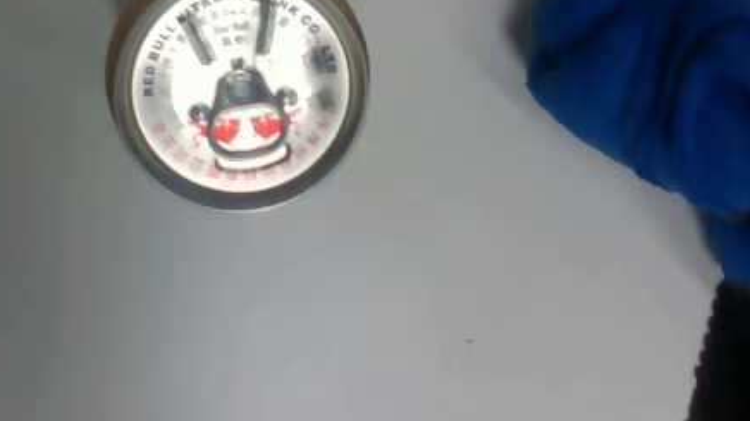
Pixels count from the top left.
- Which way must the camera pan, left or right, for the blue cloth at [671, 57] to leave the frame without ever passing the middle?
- Left.
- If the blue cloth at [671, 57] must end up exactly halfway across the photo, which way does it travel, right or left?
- Left.
